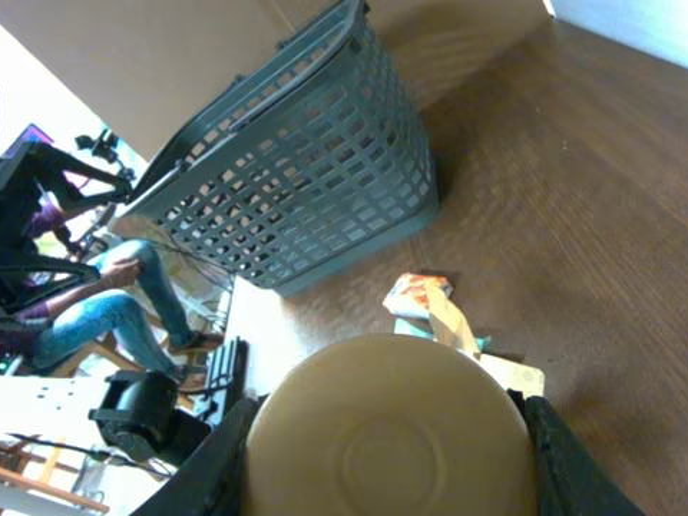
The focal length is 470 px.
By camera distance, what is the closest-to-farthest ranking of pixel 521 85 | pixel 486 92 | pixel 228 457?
1. pixel 228 457
2. pixel 521 85
3. pixel 486 92

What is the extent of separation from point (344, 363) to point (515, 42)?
97.7 centimetres

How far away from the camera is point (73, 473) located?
276.2cm

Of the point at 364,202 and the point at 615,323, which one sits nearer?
the point at 615,323

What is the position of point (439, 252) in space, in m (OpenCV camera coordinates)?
(0.130, -0.007, 0.623)

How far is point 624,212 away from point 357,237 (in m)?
0.355

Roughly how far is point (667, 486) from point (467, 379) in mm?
329

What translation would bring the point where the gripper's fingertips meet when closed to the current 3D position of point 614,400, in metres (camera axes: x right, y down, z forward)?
(0.211, 0.081, 0.262)

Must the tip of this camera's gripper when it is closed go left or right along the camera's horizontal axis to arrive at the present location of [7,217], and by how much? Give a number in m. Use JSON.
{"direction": "left", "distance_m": 0.277}

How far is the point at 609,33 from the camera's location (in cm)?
68.5

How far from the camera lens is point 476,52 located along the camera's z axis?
892 mm

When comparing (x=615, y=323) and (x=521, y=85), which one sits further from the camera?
(x=521, y=85)

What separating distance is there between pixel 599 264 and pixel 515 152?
0.871ft

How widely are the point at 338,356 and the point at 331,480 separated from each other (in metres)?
0.021

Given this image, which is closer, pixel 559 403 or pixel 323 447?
pixel 323 447

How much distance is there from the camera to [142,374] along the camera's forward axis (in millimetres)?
566

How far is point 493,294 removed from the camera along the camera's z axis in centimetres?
51.3

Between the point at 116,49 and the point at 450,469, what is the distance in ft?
3.295

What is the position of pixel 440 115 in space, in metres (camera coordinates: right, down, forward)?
(0.190, -0.278, 0.892)

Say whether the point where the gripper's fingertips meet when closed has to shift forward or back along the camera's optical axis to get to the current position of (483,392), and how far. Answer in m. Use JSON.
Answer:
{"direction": "back", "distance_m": 0.017}

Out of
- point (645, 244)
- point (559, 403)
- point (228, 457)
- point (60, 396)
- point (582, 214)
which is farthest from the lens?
point (60, 396)

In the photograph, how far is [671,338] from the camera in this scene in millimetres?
358

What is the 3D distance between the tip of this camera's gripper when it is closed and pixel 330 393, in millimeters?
22

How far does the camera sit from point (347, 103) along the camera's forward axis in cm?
54.3

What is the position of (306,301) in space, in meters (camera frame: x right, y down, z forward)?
(-0.059, 0.071, 0.762)

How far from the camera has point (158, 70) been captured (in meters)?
0.900

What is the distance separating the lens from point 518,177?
61.7 cm
